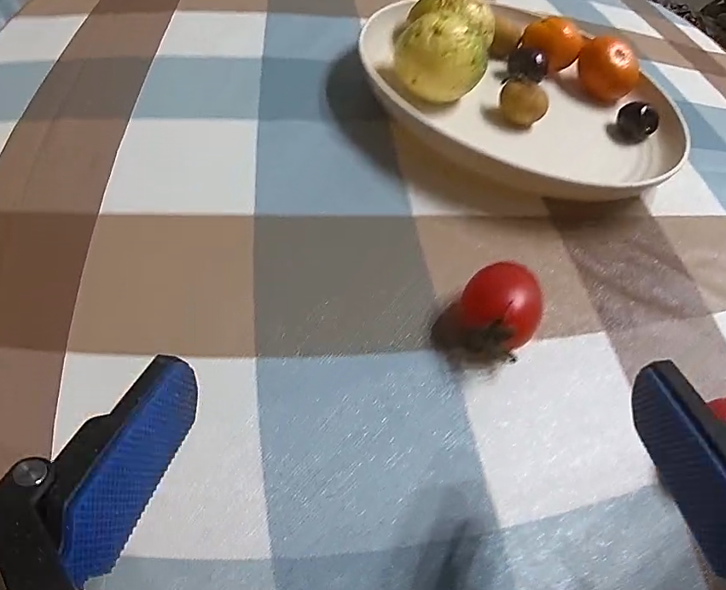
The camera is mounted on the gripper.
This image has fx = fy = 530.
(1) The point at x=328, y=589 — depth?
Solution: Roughly 12.9 centimeters from the viewpoint.
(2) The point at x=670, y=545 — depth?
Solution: Roughly 14.1 centimeters from the viewpoint.
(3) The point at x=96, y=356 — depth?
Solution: Roughly 15.9 centimeters from the viewpoint.
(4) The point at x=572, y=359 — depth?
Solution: Roughly 18.4 centimeters from the viewpoint.
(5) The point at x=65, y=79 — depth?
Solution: Roughly 24.6 centimeters from the viewpoint.
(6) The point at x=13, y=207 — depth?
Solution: Roughly 18.8 centimeters from the viewpoint.
